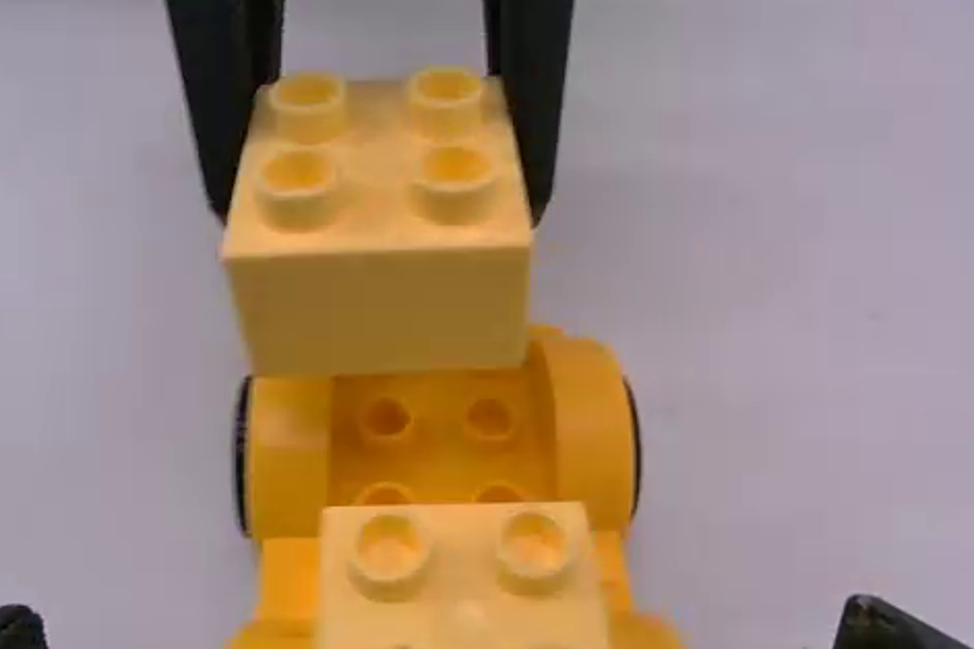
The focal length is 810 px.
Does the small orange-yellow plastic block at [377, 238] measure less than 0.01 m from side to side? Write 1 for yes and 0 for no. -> 0
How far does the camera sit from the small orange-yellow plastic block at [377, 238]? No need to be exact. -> roughly 3 in
